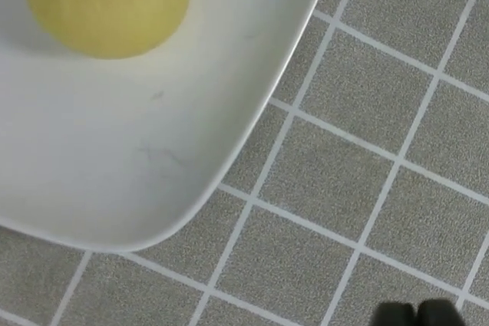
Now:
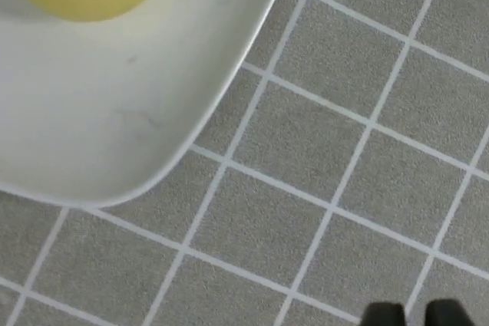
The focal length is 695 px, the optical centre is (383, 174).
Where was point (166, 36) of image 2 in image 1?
[192, 73]
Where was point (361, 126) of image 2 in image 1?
[389, 163]
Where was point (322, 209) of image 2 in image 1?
[350, 249]
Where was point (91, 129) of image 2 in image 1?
[116, 168]
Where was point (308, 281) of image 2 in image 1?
[336, 324]
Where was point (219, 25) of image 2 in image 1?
[246, 62]
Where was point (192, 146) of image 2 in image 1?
[219, 186]
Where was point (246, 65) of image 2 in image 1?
[272, 101]
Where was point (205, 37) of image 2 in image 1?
[231, 74]
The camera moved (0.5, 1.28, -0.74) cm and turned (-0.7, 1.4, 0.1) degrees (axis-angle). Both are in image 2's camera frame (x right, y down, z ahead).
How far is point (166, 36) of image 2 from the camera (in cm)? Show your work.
In image 1: (192, 73)
Lens distortion: small
Corrected for the turn = (192, 73) rotated by (0.7, -1.4, -0.1) degrees = (173, 64)
Parallax in y = 64 - 36 = 28 px
Pixels from centre = 64 - 174 = -110 px
Depth = (focal length × move down - pixels from centre × move ahead) / parallax = (695 × 1.28 - (-110) × (-0.74)) / 28 = (889.6 - 81.4) / 28 = 808.2 / 28 = 28.9 cm
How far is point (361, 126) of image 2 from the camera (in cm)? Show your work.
In image 1: (389, 163)
Lens distortion: small
Corrected for the turn = (389, 163) rotated by (0.7, -1.4, -0.1) degrees = (372, 155)
Parallax in y = 155 - 126 = 29 px
Pixels from centre = 155 - 174 = -19 px
Depth = (focal length × move down - pixels from centre × move ahead) / parallax = (695 × 1.28 - (-19) × (-0.74)) / 29 = (889.6 - 14.06) / 29 = 875.54 / 29 = 30.2 cm
